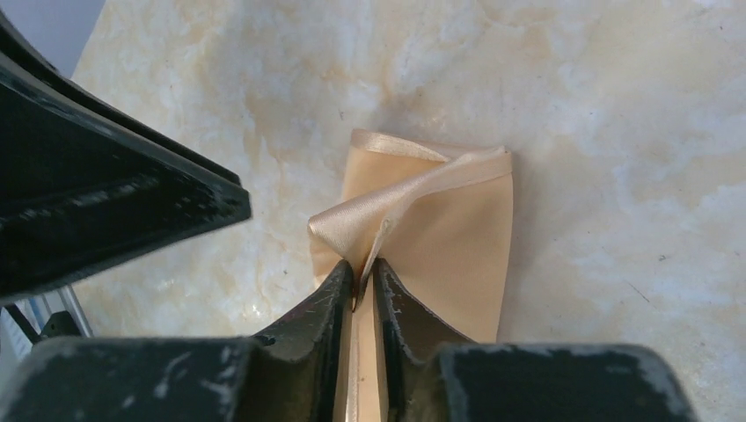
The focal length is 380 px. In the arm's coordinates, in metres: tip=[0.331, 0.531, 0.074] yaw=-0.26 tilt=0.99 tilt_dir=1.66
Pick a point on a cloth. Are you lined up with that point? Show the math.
Cloth: at (423, 213)
Where the gripper would land if lowered vertically: (410, 256)
Gap right in the image ≈ 0.021 m
Gap up in the image ≈ 0.021 m
Image right, in the arm's axes = (cos(yaw), sin(yaw)) = (cos(-0.26), sin(-0.26)) = (0.966, -0.257)
Image up, in the arm's axes = (-sin(yaw), cos(yaw)) = (0.257, 0.966)
Move = gap right × image right + gap up × image up = 0.021 × (0.966, -0.257) + 0.021 × (0.257, 0.966) = (0.026, 0.015) m
Target = tip + move = (0.331, 0.531) + (0.026, 0.015) = (0.357, 0.546) m
Distance to move = √(0.026² + 0.015²) = 0.030 m
Lined up (within 0.02 m)? 0.030 ≥ 0.02, so no
